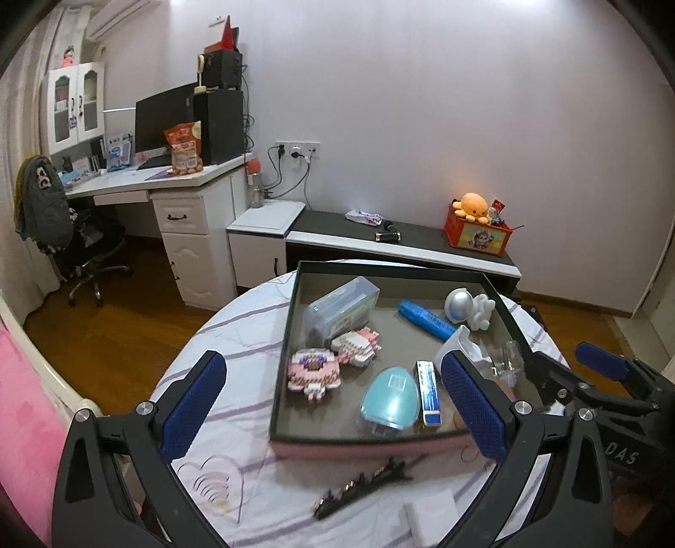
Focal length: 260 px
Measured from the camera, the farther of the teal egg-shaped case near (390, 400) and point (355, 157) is point (355, 157).
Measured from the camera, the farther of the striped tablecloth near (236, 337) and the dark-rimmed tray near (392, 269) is the dark-rimmed tray.
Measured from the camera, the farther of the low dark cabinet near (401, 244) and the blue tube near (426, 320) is the low dark cabinet.
